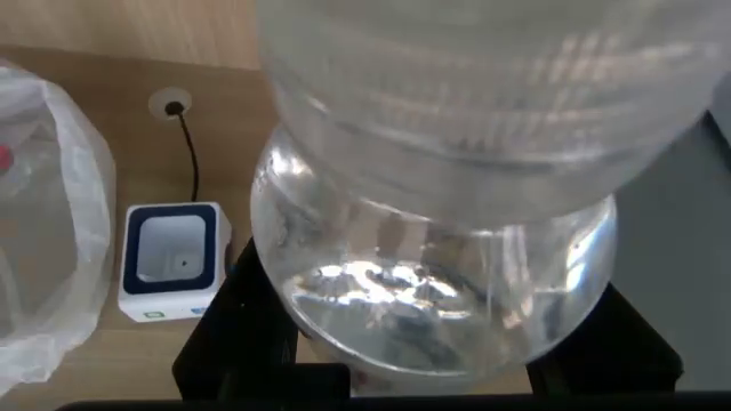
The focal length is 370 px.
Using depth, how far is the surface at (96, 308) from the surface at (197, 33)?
The actual distance between the surface at (96, 308) and the surface at (197, 33) is close to 37.7 centimeters.

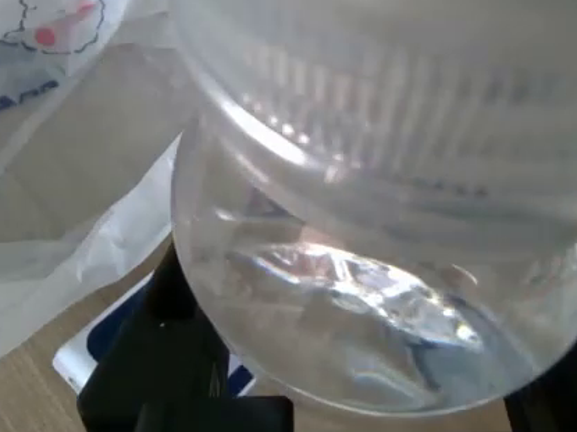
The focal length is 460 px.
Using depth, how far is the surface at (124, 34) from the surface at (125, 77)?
The actual distance between the surface at (124, 34) and the surface at (125, 77) is close to 3.4 centimeters.

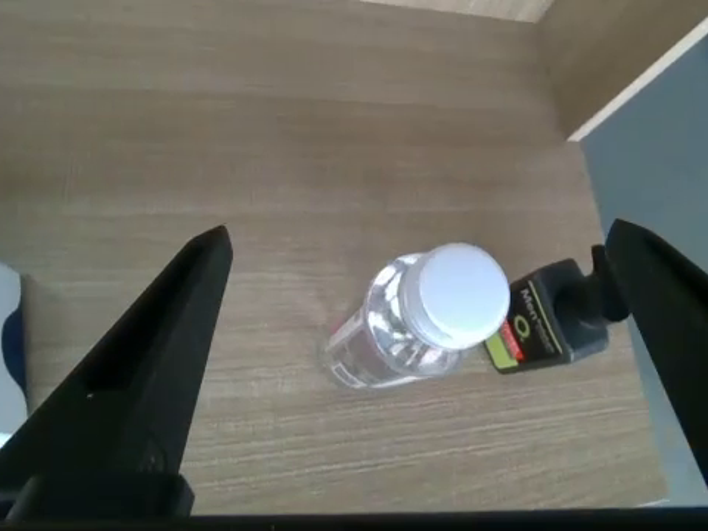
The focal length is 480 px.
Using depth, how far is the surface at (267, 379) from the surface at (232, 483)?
The actual distance between the surface at (267, 379) and the surface at (232, 483) is close to 6.9 centimeters.

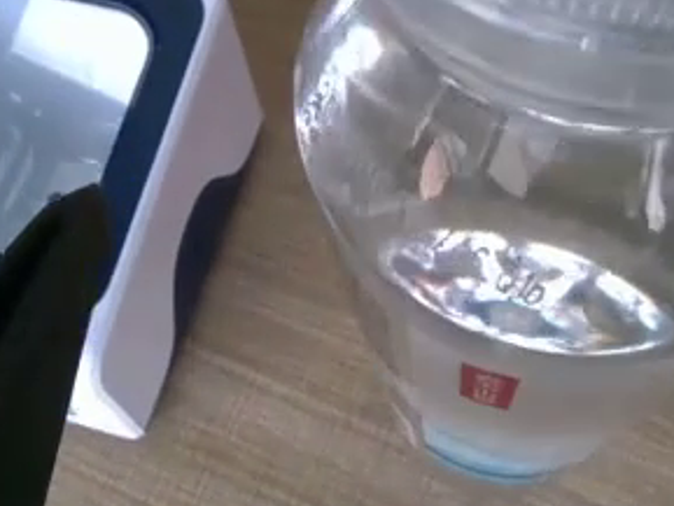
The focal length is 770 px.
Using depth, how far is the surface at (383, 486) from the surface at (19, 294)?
The actual distance between the surface at (383, 486) and the surface at (19, 294) is close to 13.5 centimeters.

